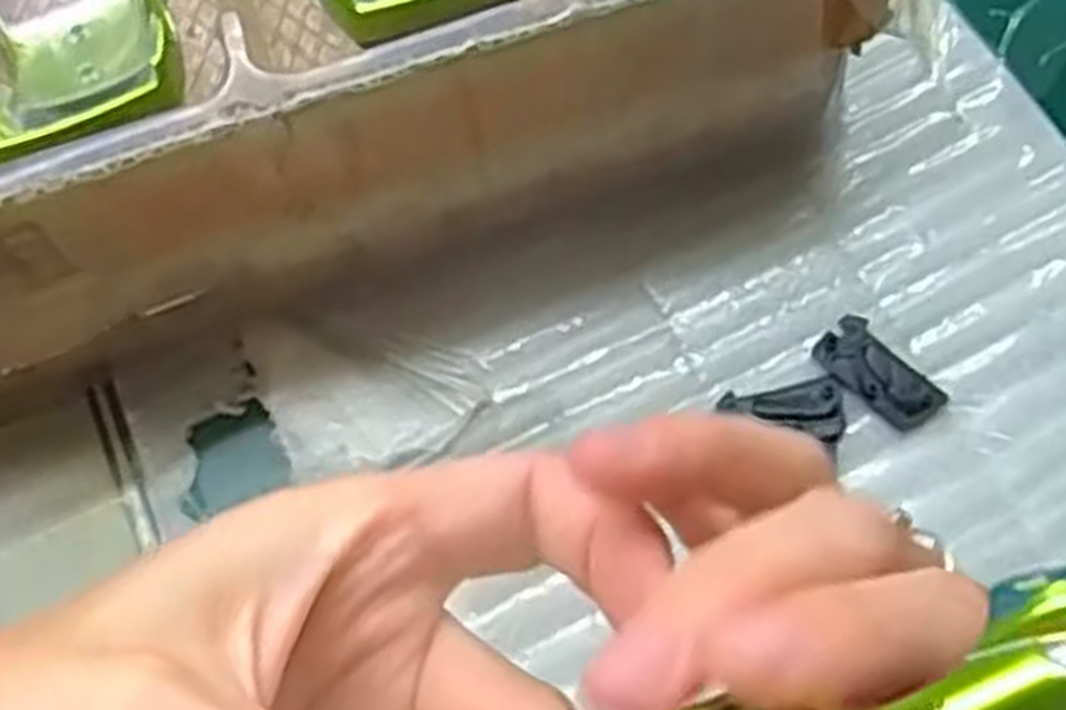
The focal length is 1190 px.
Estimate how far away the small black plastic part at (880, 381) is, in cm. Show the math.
Opposite edges: (829, 331), (927, 422)
Physical size: about 3.6 cm
Size in the image = sqrt((927 - 829)^2 + (422 - 331)^2) = 134 px
Depth = focal length * physical size / size in the image = 1190 * 3.6 / 134 = 32.0 cm
